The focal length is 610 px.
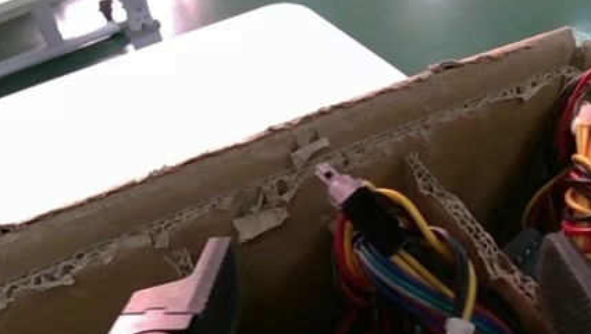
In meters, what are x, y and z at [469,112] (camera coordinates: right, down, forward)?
(0.060, -0.019, 0.209)

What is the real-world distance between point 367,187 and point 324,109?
0.032 m

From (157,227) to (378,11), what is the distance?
2.135 m

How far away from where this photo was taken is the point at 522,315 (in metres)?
0.162

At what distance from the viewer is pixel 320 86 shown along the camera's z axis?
731mm

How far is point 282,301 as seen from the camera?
213 millimetres

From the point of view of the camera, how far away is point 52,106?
75.0cm

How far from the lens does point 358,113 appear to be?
0.653 ft

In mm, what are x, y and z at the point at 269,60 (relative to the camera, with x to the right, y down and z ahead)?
(-30, -131, 783)

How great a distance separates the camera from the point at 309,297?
21.7cm

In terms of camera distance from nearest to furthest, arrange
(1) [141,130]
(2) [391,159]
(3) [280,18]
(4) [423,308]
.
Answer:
1. (4) [423,308]
2. (2) [391,159]
3. (1) [141,130]
4. (3) [280,18]

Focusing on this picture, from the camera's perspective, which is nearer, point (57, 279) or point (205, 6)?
point (57, 279)

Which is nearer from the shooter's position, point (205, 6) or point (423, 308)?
point (423, 308)

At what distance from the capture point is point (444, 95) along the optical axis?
8.19 inches

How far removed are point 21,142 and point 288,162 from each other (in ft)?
1.928

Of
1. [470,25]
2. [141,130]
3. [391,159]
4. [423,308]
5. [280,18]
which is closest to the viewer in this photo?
[423,308]

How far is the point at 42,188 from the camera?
63.4 cm

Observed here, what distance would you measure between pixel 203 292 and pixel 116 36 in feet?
7.412

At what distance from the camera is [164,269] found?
7.31 inches

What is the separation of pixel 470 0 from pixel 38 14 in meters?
1.481

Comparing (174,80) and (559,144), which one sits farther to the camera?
(174,80)

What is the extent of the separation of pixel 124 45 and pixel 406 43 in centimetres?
96.2

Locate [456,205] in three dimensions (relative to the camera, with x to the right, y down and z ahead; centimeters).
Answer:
(5.0, 1.2, 18.4)
